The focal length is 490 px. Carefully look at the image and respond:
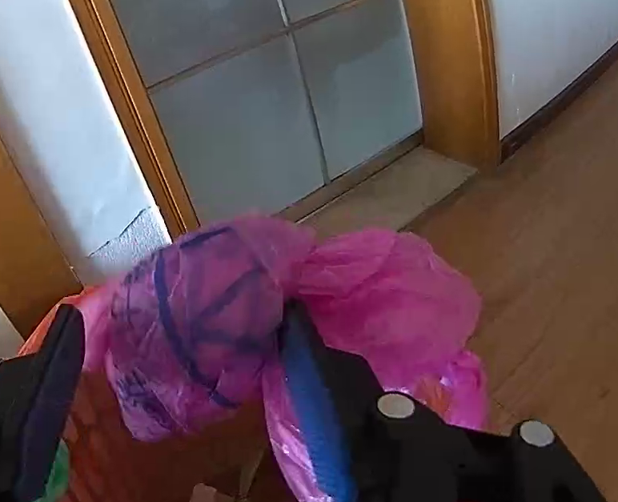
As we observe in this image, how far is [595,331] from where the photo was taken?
100.0cm

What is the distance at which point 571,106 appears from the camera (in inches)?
67.10

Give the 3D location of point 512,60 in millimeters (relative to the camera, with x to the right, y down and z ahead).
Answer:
(669, -554, 1377)

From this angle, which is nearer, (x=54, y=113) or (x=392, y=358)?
(x=392, y=358)

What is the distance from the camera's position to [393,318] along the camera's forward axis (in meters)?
0.132

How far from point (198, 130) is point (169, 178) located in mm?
386

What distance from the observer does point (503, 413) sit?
36.06 inches

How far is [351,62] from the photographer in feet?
4.555

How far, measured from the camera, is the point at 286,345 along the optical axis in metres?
0.111

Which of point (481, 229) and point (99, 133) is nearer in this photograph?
point (99, 133)

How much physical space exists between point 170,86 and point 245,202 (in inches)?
16.07

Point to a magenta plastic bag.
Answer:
(206, 309)

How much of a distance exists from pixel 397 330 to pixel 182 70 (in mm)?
1133

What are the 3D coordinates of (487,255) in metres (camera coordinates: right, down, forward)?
(0.477, 0.023, 1.257)

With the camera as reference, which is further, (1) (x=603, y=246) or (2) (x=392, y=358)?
(1) (x=603, y=246)

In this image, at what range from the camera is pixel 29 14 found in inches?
24.08

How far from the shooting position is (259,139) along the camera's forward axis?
132.9 centimetres

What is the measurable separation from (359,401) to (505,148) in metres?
1.612
